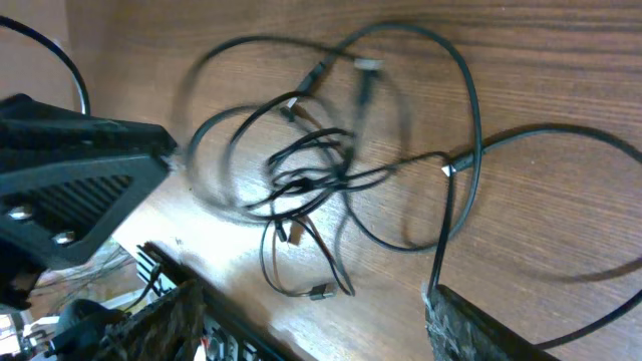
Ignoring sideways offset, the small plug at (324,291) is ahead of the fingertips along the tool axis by 7 in.
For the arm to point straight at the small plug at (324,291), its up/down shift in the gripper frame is 6 in down.
